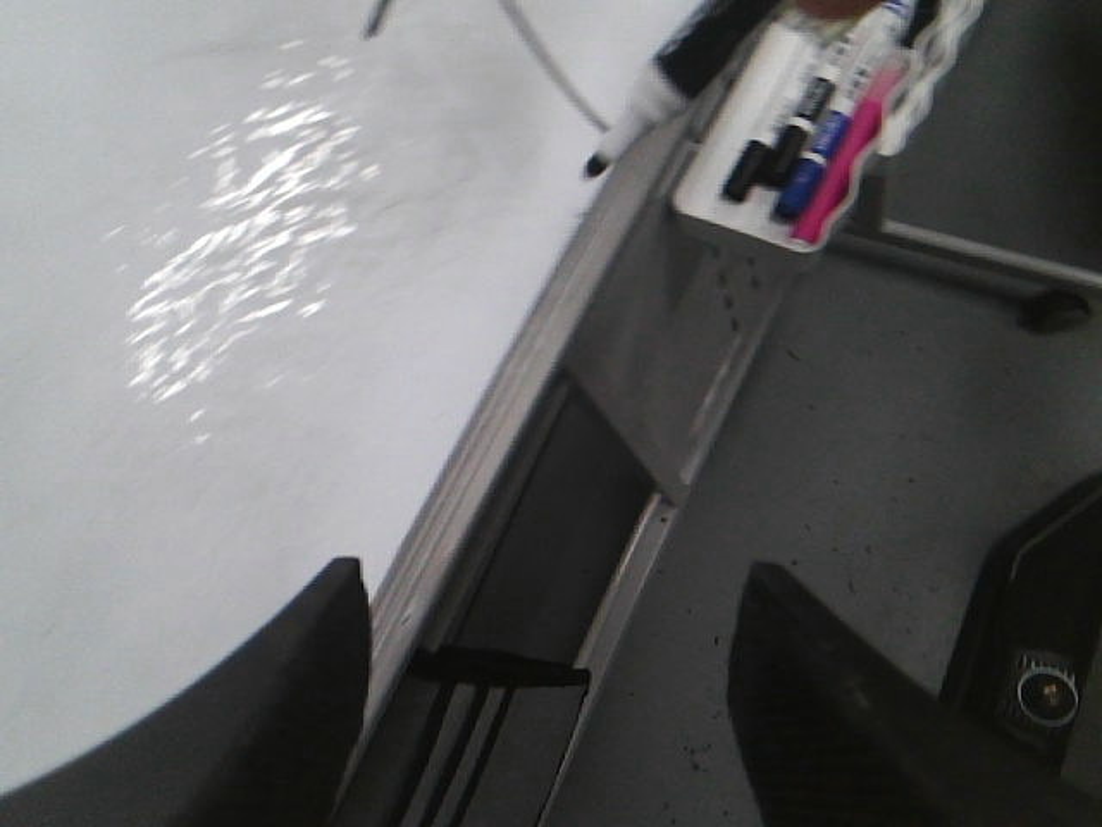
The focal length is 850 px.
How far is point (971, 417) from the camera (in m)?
1.052
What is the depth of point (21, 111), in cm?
22.4
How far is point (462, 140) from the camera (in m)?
0.284
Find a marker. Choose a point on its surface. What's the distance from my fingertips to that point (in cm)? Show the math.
Where the fingertips would meet: pixel (549, 620), depth ≈ 11.6 cm
Marker: pixel (694, 55), depth ≈ 18.3 cm
Ahead = object depth - fingertip depth = 18.3 - 11.6 = 6.7 cm
Right of the fingertips ≈ 3.1 cm
Down from the fingertips ≈ -10.2 cm
Straight-line distance = √(ahead² + right² + down²) = √(6.7² + 3.1² + (-10.2)²) = 12.6 cm
